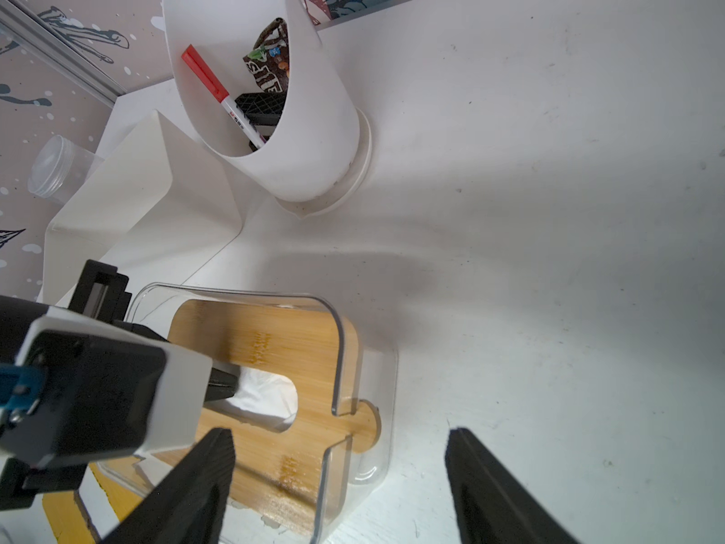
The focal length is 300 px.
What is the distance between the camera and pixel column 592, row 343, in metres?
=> 0.204 metres
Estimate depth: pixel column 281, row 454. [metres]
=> 0.168 metres
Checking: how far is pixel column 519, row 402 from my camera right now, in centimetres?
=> 20.9 centimetres
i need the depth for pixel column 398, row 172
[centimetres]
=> 28.7 centimetres
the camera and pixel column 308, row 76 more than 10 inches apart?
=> no
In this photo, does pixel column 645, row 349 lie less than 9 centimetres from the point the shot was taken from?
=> no
